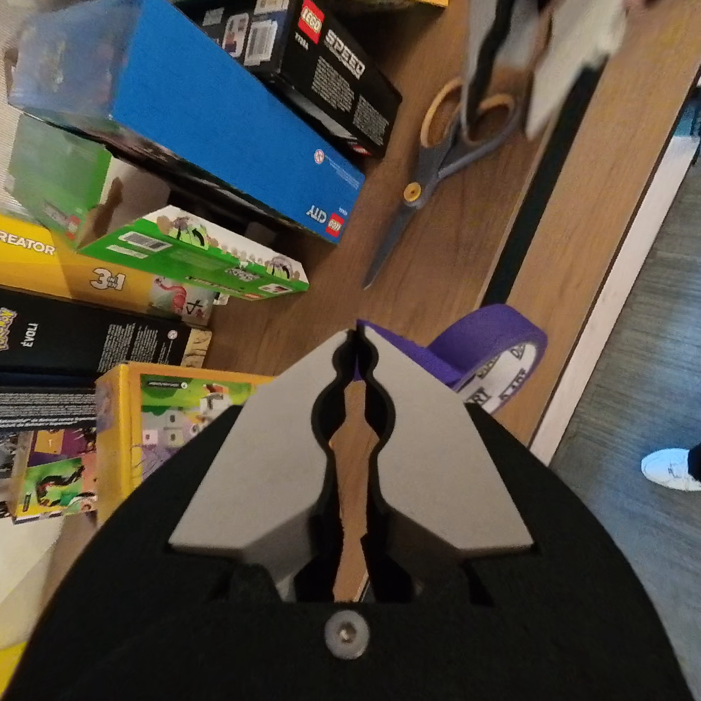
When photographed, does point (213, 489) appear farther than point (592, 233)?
No

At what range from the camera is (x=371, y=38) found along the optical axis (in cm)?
42.3

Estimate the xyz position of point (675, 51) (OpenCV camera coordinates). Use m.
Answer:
(0.577, -0.527, 0.694)

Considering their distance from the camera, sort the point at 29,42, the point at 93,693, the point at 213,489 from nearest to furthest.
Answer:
1. the point at 93,693
2. the point at 213,489
3. the point at 29,42

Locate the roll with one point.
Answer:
(490, 357)

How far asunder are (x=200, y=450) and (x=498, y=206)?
1.019ft

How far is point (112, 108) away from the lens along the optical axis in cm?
23.7

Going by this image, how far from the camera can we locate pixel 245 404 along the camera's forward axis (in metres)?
0.096

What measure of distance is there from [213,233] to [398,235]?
0.165 meters

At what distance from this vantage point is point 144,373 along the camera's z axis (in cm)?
25.7

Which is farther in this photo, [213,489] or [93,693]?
[213,489]

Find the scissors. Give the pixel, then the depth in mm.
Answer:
[426, 176], 348 mm

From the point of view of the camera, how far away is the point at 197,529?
67mm

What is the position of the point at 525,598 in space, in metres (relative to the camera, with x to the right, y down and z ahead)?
(0.026, 0.037, 0.055)

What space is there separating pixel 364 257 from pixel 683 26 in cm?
80.3

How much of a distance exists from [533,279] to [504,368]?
26.69 inches

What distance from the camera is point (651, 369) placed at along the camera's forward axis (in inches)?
45.95

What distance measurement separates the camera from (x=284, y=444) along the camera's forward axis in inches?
3.30

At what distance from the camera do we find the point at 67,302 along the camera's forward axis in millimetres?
384
